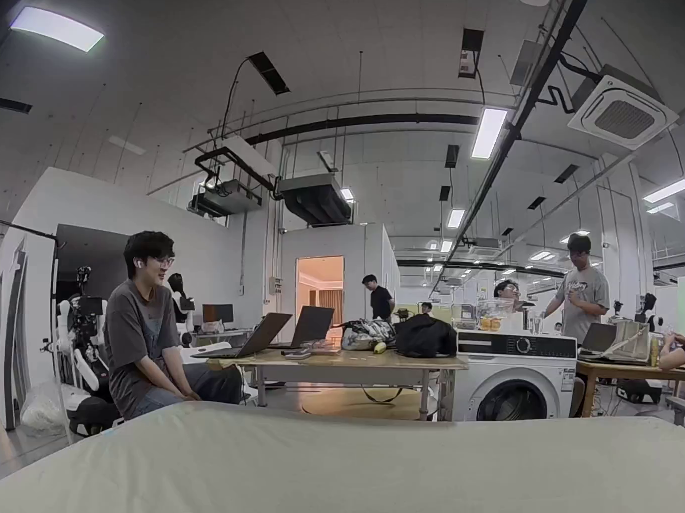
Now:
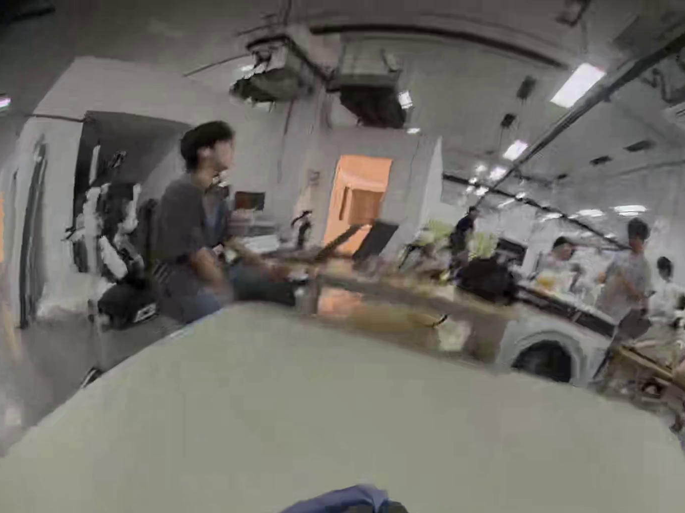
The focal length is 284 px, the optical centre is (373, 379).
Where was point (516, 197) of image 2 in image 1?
[472, 265]
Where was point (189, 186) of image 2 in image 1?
[128, 294]
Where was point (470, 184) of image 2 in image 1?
[427, 264]
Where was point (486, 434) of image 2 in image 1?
[409, 493]
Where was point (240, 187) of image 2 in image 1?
[206, 300]
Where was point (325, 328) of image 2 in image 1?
[254, 415]
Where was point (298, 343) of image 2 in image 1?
[219, 431]
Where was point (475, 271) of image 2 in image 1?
[408, 331]
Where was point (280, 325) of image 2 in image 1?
[210, 417]
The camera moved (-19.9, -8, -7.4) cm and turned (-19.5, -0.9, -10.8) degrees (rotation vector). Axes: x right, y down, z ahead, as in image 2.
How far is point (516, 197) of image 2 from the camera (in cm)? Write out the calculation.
Match in image 1: (472, 265)
Lens distortion: too large to triangulate
Estimated depth ≈ 594.9 cm
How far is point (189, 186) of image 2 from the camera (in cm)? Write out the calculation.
Match in image 1: (128, 294)
Lens distortion: too large to triangulate
Estimated depth ≈ 83.2 cm
